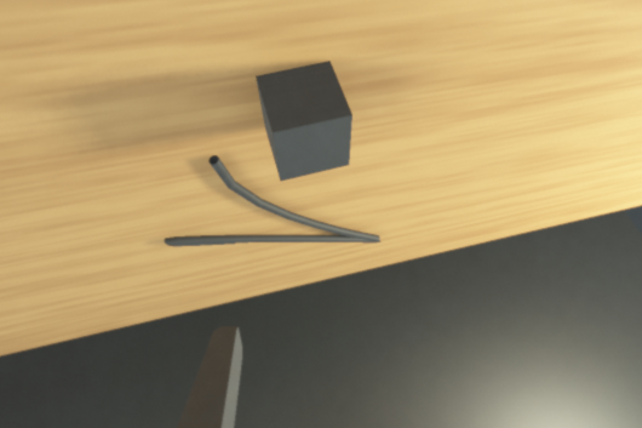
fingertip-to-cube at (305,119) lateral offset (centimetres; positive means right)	-4
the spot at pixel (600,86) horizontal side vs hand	right
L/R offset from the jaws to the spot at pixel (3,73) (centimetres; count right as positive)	-14
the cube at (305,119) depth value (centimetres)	17
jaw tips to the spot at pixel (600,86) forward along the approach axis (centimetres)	19
